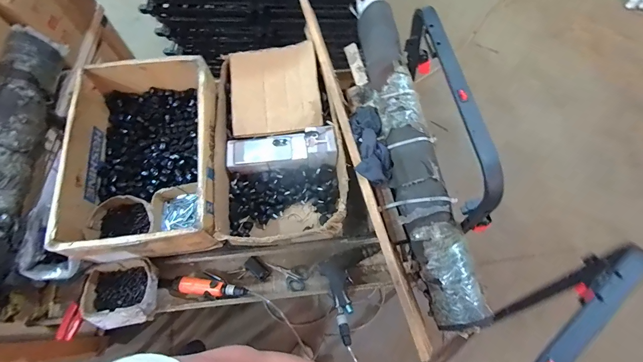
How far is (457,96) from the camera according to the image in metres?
0.597

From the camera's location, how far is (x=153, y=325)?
1421 mm

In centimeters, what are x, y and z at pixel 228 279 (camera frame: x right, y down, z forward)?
(-25.3, 26.6, 86.5)

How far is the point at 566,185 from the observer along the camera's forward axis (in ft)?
5.757

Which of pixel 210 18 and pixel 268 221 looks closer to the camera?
pixel 268 221

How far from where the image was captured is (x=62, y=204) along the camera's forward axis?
758 millimetres

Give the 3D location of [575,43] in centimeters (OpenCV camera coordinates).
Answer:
(148.0, -79.9, 185.6)

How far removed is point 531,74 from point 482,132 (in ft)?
5.772

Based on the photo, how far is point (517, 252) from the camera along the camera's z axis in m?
1.826

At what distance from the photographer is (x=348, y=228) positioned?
2.963 feet

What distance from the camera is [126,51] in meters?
1.408

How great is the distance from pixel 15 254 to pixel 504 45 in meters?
2.460

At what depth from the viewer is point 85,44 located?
1.190 m

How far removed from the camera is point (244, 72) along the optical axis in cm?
93.5

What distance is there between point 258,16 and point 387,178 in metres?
1.073

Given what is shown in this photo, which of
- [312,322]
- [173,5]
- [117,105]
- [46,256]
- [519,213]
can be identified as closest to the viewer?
[46,256]

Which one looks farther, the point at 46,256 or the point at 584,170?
the point at 584,170

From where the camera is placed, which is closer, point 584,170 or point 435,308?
point 435,308

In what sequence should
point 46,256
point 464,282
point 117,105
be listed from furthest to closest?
1. point 117,105
2. point 46,256
3. point 464,282

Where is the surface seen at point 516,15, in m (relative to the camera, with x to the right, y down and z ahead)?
(1.290, -1.092, 2.104)

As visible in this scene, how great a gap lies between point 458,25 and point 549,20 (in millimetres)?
532

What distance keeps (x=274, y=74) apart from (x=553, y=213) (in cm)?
172.8

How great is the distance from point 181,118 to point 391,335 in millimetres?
1192
